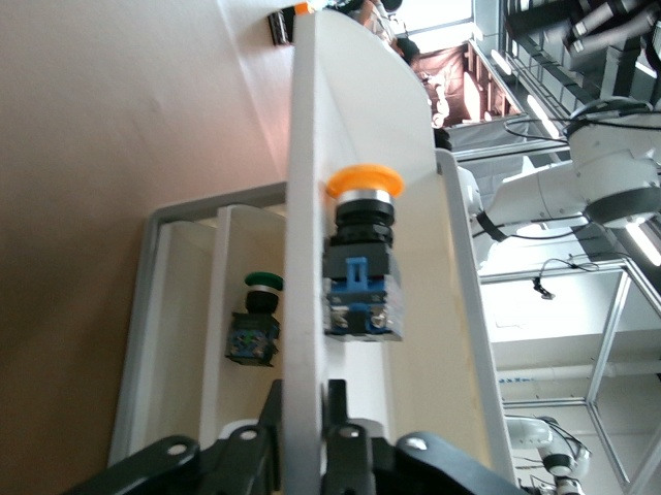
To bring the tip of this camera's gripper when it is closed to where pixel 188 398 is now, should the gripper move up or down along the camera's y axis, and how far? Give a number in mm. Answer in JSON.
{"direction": "down", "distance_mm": 62}

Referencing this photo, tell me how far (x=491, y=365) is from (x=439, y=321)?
0.048 metres

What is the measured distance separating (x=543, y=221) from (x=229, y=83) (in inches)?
22.64

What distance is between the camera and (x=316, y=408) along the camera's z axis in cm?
11.9

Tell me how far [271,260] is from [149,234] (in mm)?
119

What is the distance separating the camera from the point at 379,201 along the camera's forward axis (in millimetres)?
178

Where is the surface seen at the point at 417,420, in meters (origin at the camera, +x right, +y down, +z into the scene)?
(0.058, 0.116, 0.274)

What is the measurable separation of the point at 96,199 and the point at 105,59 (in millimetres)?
134

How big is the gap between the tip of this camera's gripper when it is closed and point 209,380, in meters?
0.171

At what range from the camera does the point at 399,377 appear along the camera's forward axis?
0.285m

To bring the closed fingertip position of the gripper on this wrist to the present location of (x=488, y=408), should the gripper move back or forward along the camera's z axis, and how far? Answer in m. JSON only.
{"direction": "forward", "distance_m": 0.085}

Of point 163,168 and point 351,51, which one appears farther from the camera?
point 163,168

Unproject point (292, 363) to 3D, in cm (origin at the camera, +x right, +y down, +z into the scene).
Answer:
(-1.3, 3.5, 12.6)

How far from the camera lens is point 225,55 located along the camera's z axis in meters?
0.612

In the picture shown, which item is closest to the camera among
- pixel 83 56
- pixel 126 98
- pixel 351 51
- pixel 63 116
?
pixel 351 51

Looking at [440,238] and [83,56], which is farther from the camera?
[83,56]

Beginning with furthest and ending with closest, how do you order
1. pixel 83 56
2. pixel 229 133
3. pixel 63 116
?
pixel 229 133 > pixel 83 56 > pixel 63 116

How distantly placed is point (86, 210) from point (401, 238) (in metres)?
0.249

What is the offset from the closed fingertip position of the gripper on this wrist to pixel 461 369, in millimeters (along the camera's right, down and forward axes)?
(99, 19, 112)

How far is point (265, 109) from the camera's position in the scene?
0.765 metres

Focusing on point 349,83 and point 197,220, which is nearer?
point 349,83

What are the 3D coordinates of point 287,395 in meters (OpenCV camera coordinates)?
(-0.014, 0.044, 0.122)

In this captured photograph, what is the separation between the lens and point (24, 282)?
256mm

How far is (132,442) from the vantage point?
1.009 ft

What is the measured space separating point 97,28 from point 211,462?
0.393 m

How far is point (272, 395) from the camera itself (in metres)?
0.146

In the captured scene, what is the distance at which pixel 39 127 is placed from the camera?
28.2cm
